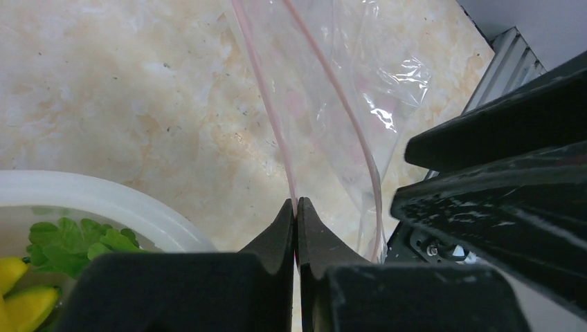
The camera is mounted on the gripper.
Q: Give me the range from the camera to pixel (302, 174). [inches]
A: ~12.5 in.
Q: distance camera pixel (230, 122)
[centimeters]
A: ~29.3 cm.
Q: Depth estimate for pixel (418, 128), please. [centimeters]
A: ~38.9 cm.
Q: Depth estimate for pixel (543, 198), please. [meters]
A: ~0.080 m.
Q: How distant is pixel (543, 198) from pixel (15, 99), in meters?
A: ~0.327 m.
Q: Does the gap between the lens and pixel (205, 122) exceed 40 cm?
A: No.
